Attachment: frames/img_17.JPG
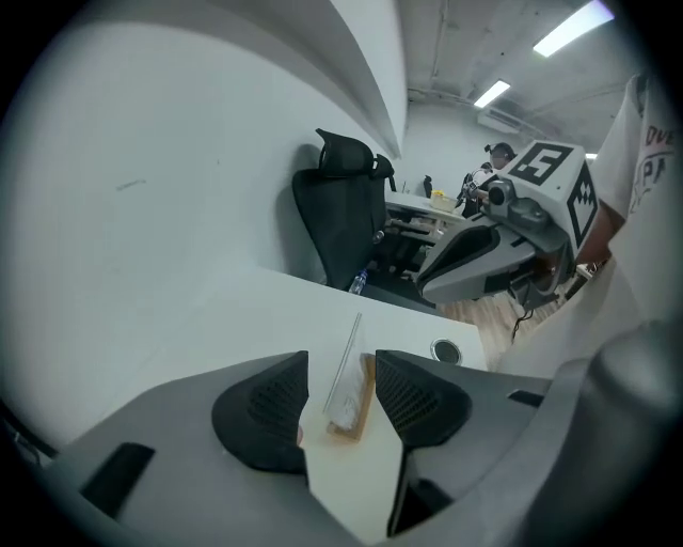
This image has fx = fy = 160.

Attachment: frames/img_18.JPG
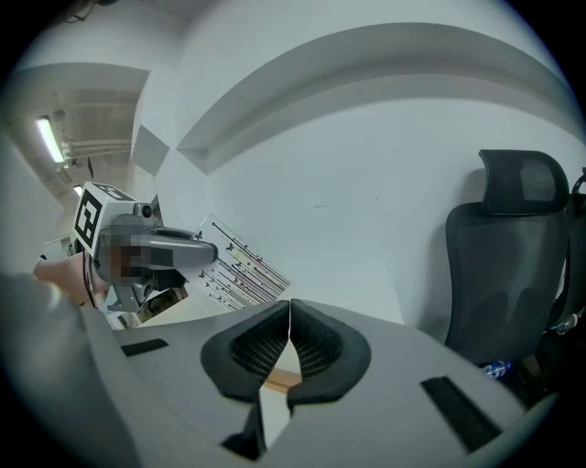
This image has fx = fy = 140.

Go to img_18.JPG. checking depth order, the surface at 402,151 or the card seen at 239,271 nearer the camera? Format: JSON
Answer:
{"answer": "card seen at 239,271"}
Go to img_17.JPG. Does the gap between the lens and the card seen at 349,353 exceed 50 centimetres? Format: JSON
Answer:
{"answer": false}
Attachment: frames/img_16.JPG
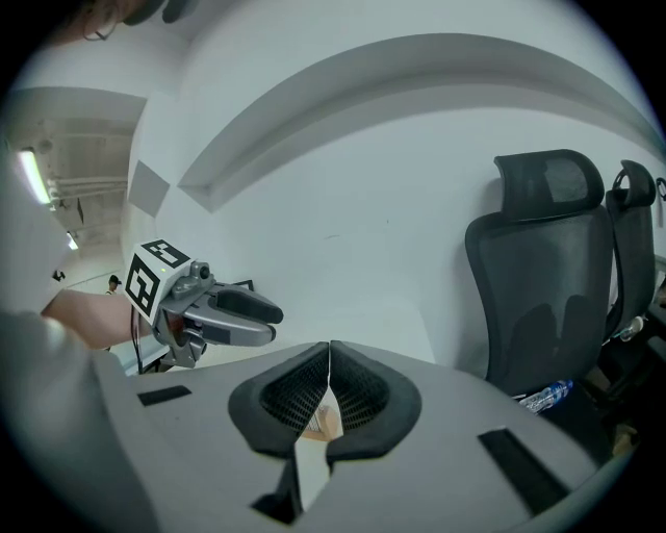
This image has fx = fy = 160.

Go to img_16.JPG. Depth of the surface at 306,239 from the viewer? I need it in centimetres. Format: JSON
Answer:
{"answer_cm": 51.0}
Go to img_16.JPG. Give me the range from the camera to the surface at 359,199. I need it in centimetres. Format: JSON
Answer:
{"answer_cm": 42.4}
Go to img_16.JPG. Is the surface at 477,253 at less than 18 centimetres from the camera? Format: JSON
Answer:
{"answer": false}
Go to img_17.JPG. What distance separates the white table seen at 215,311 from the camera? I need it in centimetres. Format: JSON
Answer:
{"answer_cm": 29.3}
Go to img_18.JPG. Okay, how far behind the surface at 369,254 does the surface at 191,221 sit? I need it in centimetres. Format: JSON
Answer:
{"answer_cm": 19.5}
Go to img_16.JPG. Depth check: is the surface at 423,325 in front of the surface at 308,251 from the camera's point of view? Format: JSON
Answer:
{"answer": true}
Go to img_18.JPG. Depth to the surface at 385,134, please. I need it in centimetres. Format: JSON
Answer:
{"answer_cm": 29.2}
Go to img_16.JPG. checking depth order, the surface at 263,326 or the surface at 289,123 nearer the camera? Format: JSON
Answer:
{"answer": "surface at 263,326"}
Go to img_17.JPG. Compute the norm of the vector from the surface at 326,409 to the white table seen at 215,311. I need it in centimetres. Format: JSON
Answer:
{"answer_cm": 29.6}
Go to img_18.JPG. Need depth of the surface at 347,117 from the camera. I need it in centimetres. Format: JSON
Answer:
{"answer_cm": 32.2}
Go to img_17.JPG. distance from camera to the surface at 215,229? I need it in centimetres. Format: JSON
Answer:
{"answer_cm": 28.5}
